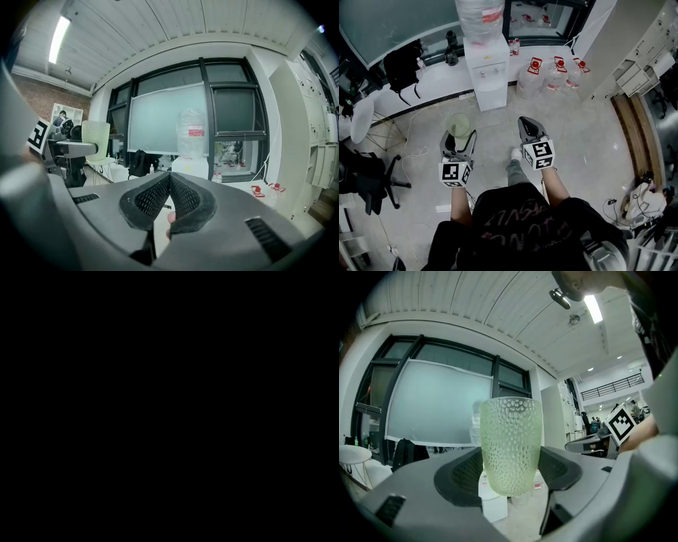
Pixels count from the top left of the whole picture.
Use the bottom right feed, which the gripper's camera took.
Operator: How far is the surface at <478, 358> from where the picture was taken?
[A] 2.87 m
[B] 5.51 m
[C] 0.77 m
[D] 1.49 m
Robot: D
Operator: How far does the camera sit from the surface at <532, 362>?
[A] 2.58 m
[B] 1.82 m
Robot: B
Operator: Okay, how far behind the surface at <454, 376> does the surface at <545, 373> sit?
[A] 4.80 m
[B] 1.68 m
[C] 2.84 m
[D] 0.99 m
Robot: D
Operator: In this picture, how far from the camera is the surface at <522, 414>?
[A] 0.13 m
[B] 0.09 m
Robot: B
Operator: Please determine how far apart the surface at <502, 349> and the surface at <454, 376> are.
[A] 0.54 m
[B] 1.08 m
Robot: B
